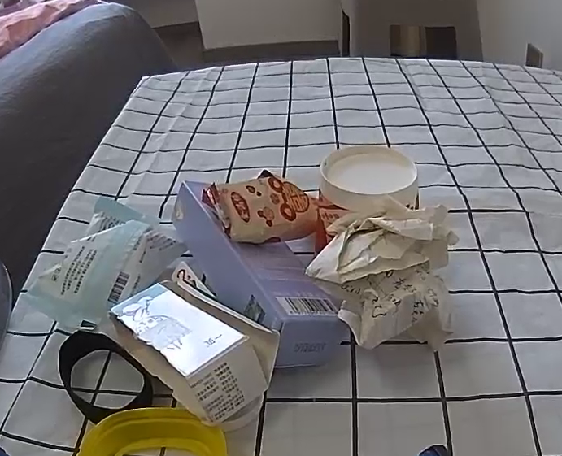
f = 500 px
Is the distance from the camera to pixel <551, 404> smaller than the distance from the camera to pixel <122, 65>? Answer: Yes.
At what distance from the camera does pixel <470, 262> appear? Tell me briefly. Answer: Around 31.7 centimetres.
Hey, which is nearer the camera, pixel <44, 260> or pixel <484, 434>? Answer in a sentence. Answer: Pixel <484, 434> is closer.
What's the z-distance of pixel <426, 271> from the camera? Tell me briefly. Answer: Somewhere near 23.7 centimetres.
